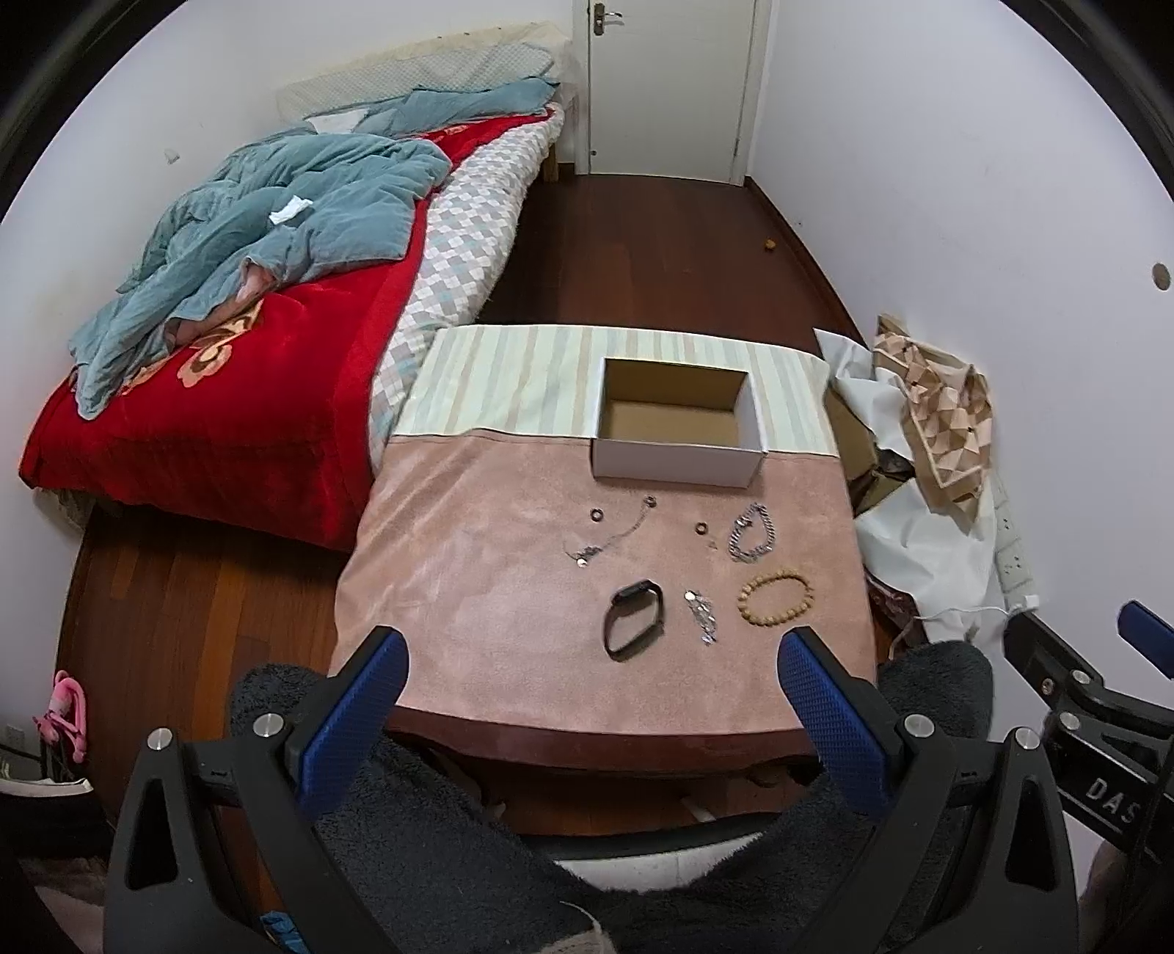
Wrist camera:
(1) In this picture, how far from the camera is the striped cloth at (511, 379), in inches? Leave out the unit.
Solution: 22.6
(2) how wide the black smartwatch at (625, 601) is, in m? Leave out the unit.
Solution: 0.057
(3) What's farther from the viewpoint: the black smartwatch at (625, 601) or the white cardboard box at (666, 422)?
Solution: white cardboard box
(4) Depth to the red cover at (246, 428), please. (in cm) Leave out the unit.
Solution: 51.4
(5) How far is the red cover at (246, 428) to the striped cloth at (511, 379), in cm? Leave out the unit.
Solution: 40.8
